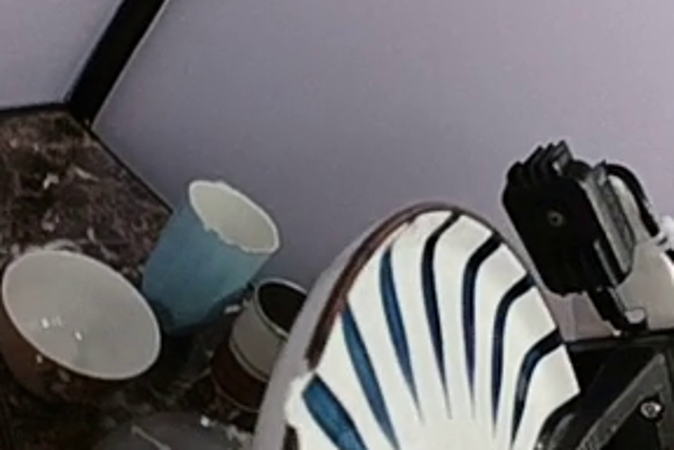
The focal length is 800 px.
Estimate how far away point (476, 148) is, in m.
0.754
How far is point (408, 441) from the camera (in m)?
0.172
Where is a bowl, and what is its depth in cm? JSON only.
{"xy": [76, 329], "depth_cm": 53.5}
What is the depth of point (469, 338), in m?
0.208
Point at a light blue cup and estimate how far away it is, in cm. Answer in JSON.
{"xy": [221, 235], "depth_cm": 57.9}
